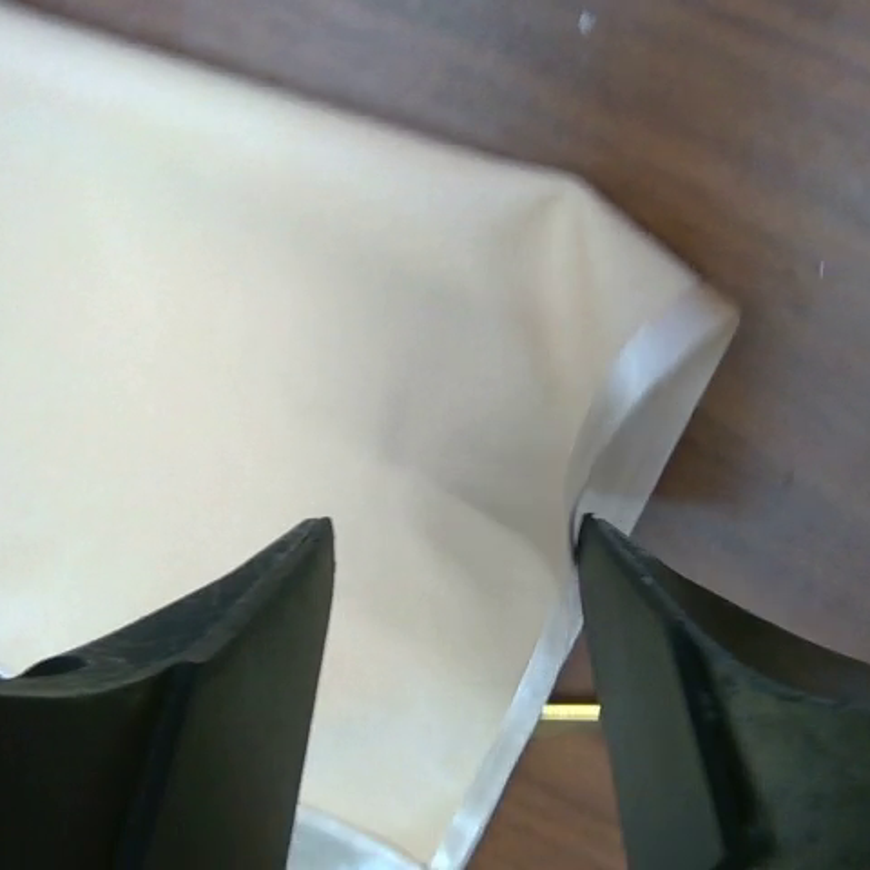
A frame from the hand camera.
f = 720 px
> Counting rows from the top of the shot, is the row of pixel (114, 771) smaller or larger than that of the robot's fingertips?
Larger.
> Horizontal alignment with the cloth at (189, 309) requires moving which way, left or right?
Left.
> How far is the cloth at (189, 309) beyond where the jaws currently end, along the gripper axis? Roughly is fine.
Roughly 6 centimeters.
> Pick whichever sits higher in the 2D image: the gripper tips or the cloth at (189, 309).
The cloth at (189, 309).
